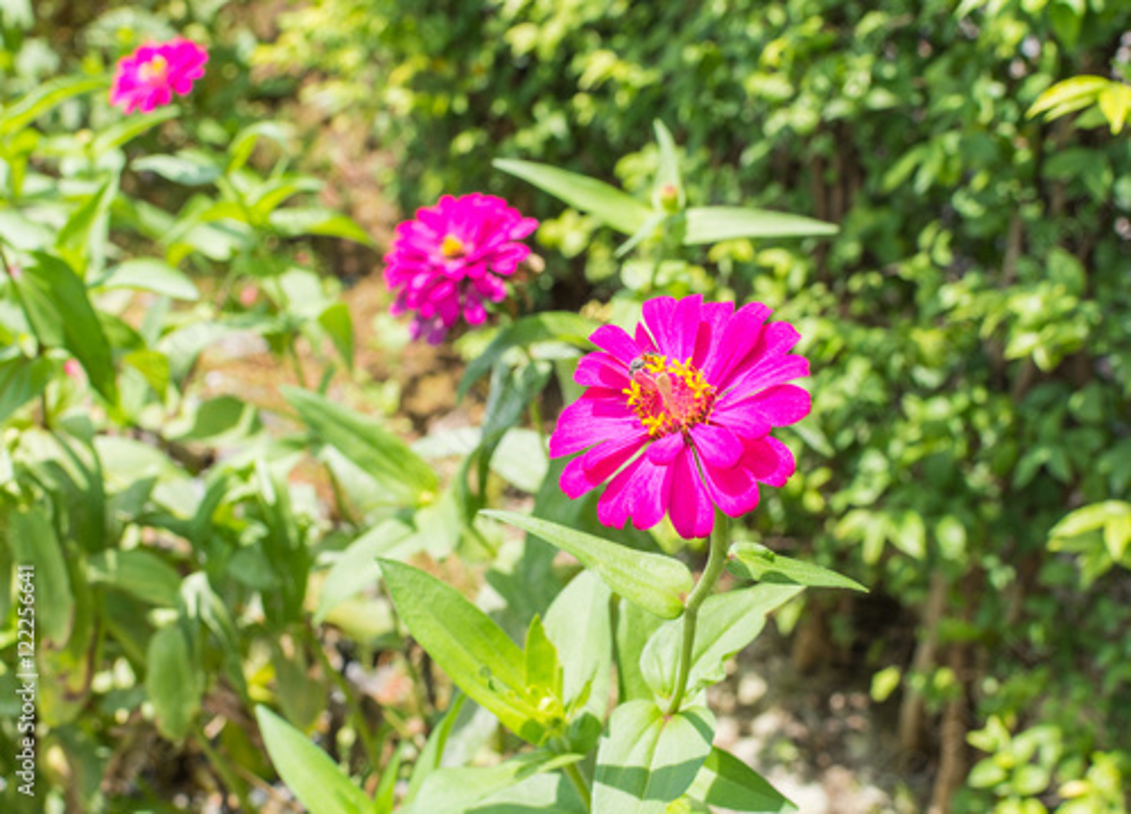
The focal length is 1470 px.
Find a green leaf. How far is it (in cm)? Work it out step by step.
Pixel: (616, 564)
Opposite edges: (482, 512), (686, 595)
Size in pixels = √((686 − 482)² + (595 − 512)²) = 220 px
True size ≈ 6.0 cm
Depth = focal length × true size / size in pixels = 1470 × 6.0 / 220 = 40.1 cm
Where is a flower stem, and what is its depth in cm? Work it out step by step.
Pixel: (697, 602)
Opposite edges: (670, 713), (724, 516)
Size in pixels = √((724 − 670)² + (713 − 516)²) = 204 px
True size ≈ 5.5 cm
Depth = focal length × true size / size in pixels = 1470 × 5.5 / 204 = 39.6 cm
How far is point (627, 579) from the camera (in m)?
0.40
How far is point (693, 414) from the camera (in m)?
0.40
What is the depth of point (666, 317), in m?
0.42
